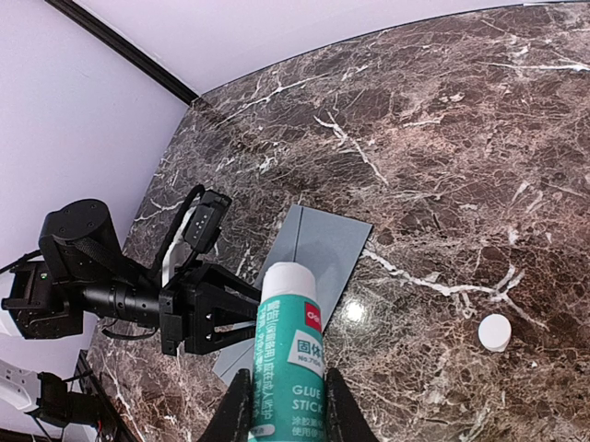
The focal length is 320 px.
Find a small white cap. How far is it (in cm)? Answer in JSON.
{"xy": [494, 331], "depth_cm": 17.0}
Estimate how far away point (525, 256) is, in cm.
19.2
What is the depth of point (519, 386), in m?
0.157
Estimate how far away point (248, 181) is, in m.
0.445
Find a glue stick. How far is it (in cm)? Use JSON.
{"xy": [288, 404], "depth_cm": 7.4}
